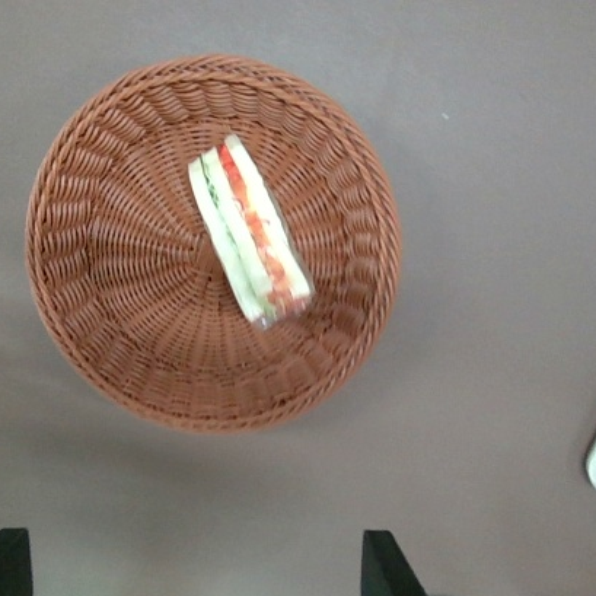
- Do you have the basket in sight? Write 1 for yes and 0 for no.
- 1
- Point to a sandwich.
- (249,228)
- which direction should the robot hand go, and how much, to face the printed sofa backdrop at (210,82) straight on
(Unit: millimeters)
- This image doesn't seem to have a printed sofa backdrop in it.
